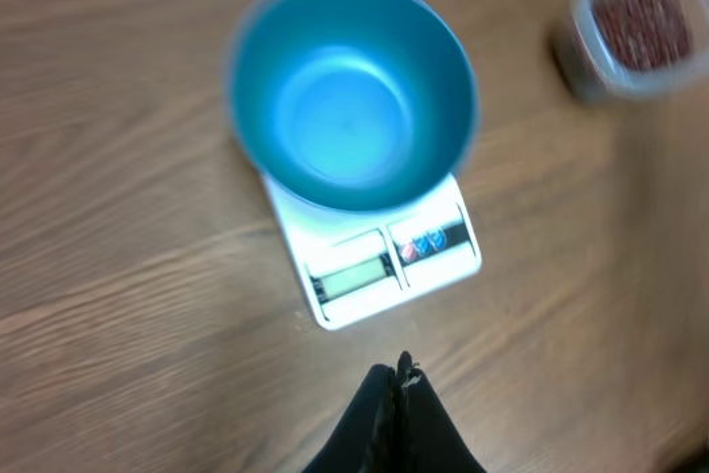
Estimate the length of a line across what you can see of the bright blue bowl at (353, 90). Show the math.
Actual size ≈ 16.7 cm
Edge pixels: (230, 100), (477, 100)
Apparent size = 477 − 230 = 247 px
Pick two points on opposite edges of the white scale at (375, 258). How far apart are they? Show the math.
Actual size ≈ 15.2 cm
Edge pixels: (292, 256), (460, 194)
Apparent size = √((460 − 292)² + (256 − 194)²) = 179 px
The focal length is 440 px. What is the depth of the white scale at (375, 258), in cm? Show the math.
Depth = focal length × actual size / apparent size = 440 × 15.2 / 179 = 37.4 cm
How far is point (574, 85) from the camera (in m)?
0.441
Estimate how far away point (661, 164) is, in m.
0.472
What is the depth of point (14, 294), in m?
0.313
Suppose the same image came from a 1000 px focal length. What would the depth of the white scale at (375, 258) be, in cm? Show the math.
Depth = focal length × actual size / apparent size = 1000 × 15.2 / 179 = 84.9 cm
